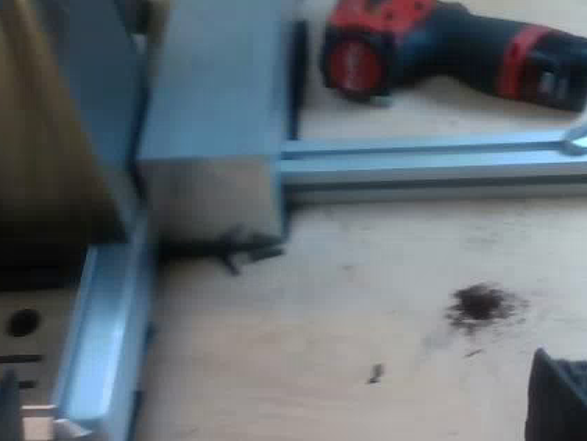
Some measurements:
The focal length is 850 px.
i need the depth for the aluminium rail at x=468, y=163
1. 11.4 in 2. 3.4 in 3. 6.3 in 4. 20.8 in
4

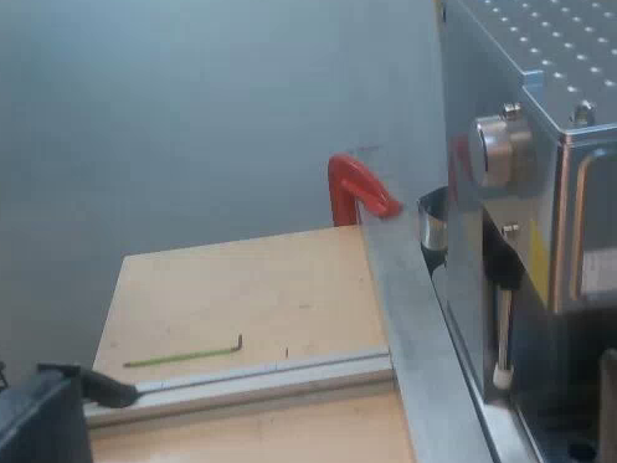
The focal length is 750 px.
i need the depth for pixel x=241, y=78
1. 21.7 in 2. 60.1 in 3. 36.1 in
3

